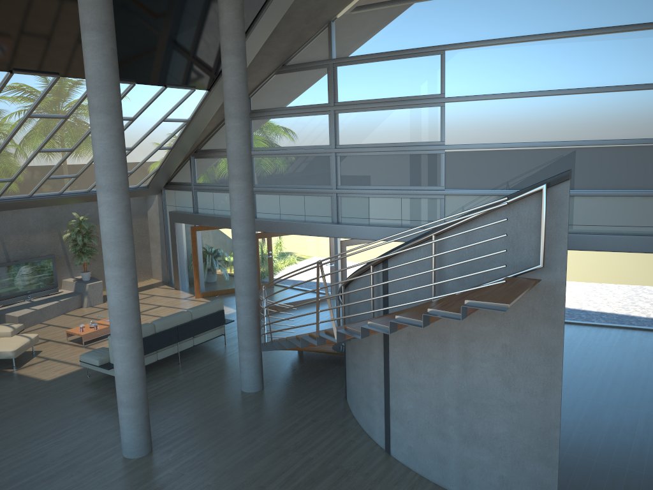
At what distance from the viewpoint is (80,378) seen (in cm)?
1011

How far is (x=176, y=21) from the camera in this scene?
9424 mm

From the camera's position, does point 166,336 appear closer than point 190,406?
No

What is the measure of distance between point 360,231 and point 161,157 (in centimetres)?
595

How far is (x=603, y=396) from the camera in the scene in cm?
872

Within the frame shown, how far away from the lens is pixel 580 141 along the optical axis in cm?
993

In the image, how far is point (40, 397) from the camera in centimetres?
933

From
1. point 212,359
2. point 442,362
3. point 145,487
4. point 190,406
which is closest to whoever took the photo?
point 442,362

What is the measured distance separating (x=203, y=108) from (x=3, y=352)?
644cm

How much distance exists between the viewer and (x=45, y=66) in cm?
903

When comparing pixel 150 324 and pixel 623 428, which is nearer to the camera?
pixel 623 428

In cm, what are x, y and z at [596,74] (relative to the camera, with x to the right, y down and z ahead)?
(464, -292, 971)

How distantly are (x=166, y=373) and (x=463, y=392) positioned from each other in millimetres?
6012

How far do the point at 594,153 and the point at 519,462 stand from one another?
20.5ft

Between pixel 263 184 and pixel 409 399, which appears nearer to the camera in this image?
pixel 409 399

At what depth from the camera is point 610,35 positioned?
9.54m

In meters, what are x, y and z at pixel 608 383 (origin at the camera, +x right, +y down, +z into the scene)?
(4.57, 2.25, 9.17)

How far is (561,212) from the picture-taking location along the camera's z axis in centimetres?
521

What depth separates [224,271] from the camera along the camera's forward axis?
15.6 m

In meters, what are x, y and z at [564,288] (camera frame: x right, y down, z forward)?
(2.23, 0.41, 5.30)

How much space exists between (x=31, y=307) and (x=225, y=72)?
8.62m

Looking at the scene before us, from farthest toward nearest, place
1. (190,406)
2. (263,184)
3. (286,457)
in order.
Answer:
(263,184) → (190,406) → (286,457)

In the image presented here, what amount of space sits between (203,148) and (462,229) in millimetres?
10560
